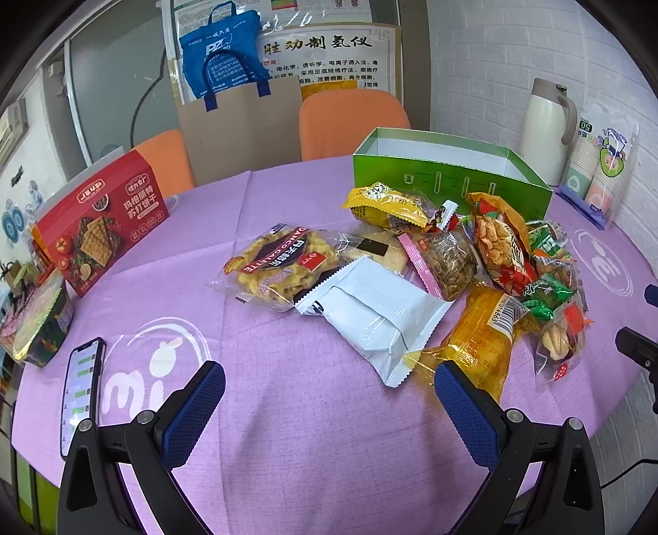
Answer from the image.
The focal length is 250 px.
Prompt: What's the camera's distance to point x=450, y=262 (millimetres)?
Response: It's about 186 millimetres away.

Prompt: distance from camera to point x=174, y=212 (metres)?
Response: Looks like 0.385 metres.

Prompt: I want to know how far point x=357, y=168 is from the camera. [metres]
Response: 0.296 metres from the camera.

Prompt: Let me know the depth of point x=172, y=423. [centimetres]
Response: It's 6.1 centimetres away.

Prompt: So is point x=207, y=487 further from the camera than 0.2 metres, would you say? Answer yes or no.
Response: No

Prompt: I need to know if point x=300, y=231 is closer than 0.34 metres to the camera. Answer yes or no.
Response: Yes

